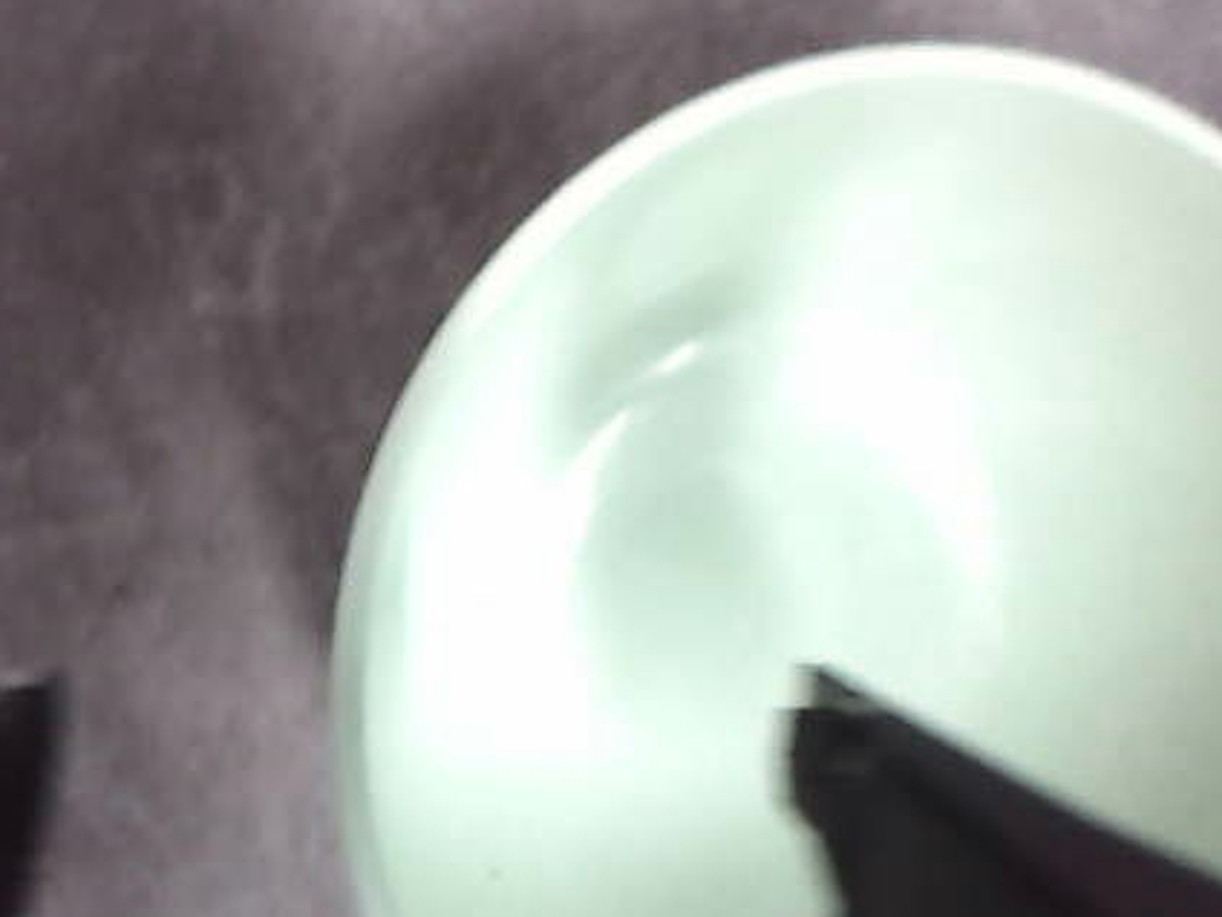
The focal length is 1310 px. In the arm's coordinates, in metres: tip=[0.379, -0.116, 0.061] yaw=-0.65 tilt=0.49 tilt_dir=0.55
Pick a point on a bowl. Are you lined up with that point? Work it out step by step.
Bowl: at (868, 589)
Going straight down, the gripper lands at: (402, 701)
Offset right in the picture ≈ 0.074 m
Offset up in the picture ≈ 0.011 m
Picture right, in the arm's axes = (cos(yaw), sin(yaw)) = (cos(-0.65), sin(-0.65)) = (0.796, -0.605)
Picture up, in the arm's axes = (-sin(yaw), cos(yaw)) = (0.605, 0.796)
Move = offset right × picture right + offset up × picture up = 0.074 × (0.796, -0.605) + 0.011 × (0.605, 0.796) = (0.066, -0.036) m
Target = tip + move = (0.379, -0.116) + (0.066, -0.036) = (0.445, -0.152) m
Length of the move = √(0.066² + (-0.036)²) = 0.075 m
Lined up (within 0.02 m)? 0.075 ≥ 0.02, so no
